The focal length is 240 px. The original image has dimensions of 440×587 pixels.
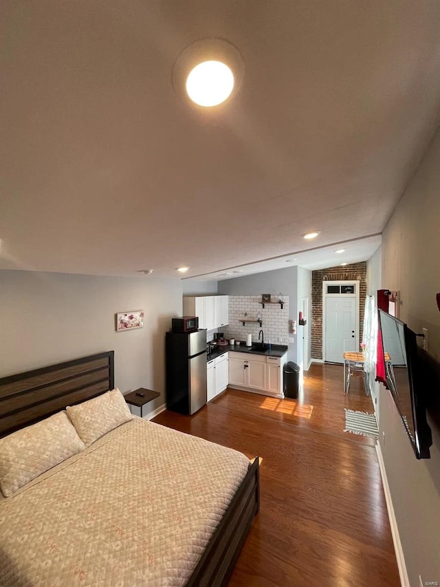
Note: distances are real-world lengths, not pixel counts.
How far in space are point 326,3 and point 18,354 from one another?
10.3 ft

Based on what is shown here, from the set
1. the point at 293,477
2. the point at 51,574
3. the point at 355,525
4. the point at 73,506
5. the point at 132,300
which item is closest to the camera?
the point at 51,574

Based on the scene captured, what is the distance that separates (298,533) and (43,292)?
338 cm

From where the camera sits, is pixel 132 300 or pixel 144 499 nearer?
pixel 144 499

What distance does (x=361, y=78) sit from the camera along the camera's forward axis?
668 millimetres

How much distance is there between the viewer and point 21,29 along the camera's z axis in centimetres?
47

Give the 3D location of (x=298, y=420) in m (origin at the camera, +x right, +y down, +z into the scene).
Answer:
(1.28, 2.07, 3.89)

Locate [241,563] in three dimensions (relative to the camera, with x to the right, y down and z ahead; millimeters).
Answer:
(171, 2126, 1876)

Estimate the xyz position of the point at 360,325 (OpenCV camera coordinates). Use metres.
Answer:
(3.70, 0.83, 6.26)

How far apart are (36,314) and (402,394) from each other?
126 inches

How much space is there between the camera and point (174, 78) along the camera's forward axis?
0.63 metres

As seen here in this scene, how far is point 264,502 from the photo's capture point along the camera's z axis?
240cm

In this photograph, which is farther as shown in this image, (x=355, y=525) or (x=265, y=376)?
(x=265, y=376)

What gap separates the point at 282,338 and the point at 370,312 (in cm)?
179

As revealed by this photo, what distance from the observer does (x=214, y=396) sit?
479cm

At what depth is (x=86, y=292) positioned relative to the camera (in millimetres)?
3012

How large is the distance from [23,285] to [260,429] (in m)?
3.59

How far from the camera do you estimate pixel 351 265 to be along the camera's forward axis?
249 inches

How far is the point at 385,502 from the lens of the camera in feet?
7.80

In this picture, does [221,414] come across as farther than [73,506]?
Yes

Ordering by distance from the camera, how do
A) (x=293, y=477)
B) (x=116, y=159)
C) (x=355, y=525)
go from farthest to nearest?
(x=293, y=477), (x=355, y=525), (x=116, y=159)

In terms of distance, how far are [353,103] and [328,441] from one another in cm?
382

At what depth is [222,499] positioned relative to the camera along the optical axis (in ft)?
5.84
